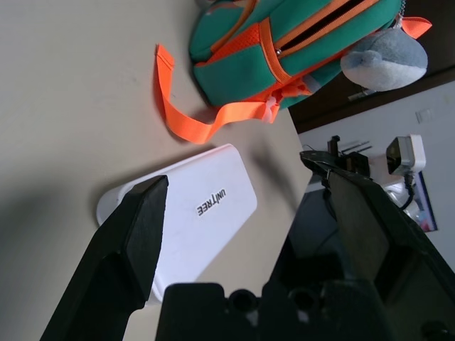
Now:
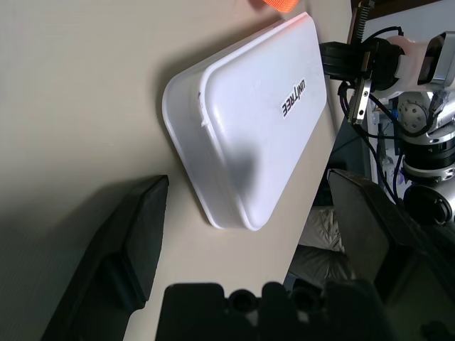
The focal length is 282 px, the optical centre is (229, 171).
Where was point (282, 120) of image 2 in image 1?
[198, 218]
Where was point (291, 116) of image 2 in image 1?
[209, 215]
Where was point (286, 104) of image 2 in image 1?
[202, 206]
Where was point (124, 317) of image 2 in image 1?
on the gripper
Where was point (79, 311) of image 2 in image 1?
on the gripper
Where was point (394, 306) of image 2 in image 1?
on the gripper
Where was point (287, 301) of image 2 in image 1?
on the gripper
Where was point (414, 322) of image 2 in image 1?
on the gripper
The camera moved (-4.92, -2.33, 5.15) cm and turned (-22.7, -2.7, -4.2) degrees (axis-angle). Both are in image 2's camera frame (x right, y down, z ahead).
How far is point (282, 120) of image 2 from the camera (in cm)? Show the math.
Match in image 1: (198, 218)
Lens distortion: small
Without the rotation = (198, 218) rotated by (22.7, 2.7, 4.2) degrees = (212, 103)
Parallax in x = 212 - 282 = -70 px
Pixels from centre = 212 - 229 = -17 px
Depth = (focal length * move right - pixels from centre * move ahead) / parallax = (282 * (-4.92) - (-17) * 5.15) / (-70) = (-1387.44 - (-87.55)) / (-70) = -1299.89 / (-70) = 18.6 cm
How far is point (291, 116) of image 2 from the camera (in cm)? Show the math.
Match in image 1: (209, 215)
Lens distortion: small
Without the rotation = (209, 215) rotated by (22.7, 2.7, 4.2) degrees = (223, 101)
Parallax in x = 223 - 291 = -68 px
Pixels from centre = 223 - 229 = -6 px
Depth = (focal length * move right - pixels from centre * move ahead) / parallax = (282 * (-4.92) - (-6) * 5.15) / (-68) = (-1387.44 - (-30.9)) / (-68) = -1356.54 / (-68) = 19.9 cm
